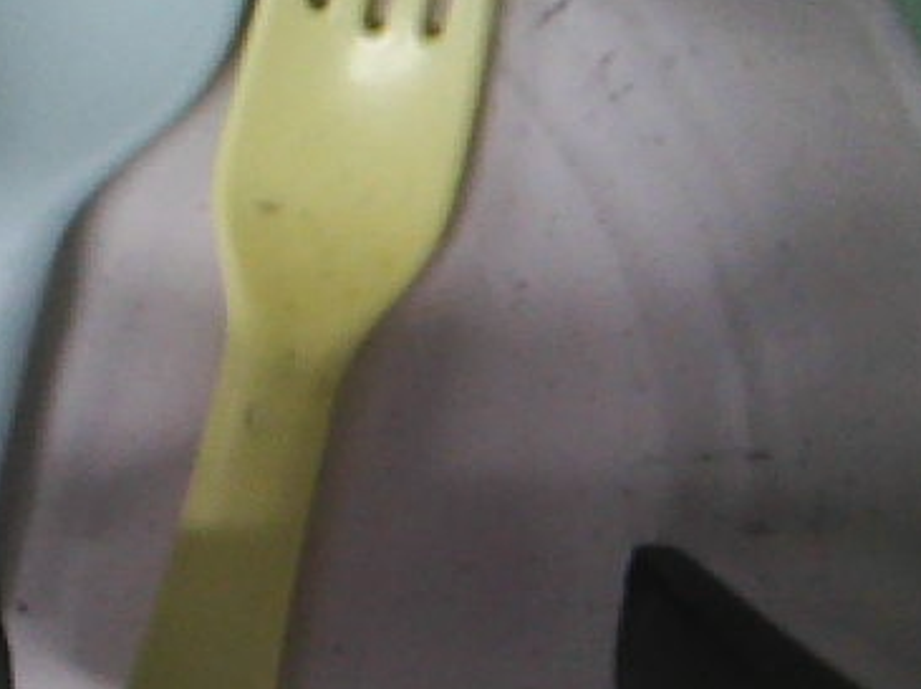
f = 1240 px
1. Is a small leftward camera yaw a good way to centre the plate at <710, 321>?
A) yes
B) no
B)
2. Which way must the camera pan, right or left, for the plate at <710, 321> to leave the frame without ever passing the middle?
A) right
B) left
B)
